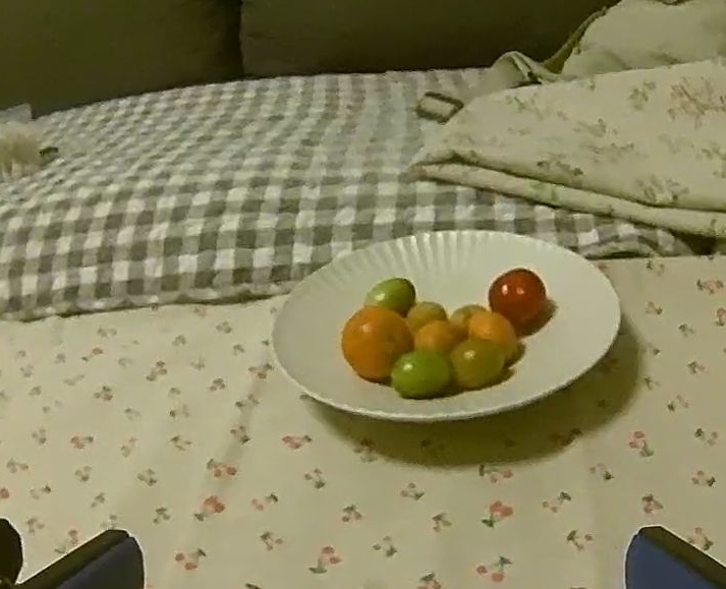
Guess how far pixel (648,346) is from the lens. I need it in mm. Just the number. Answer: 456
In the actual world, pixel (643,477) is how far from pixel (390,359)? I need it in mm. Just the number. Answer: 157
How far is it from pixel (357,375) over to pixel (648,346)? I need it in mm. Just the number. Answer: 184
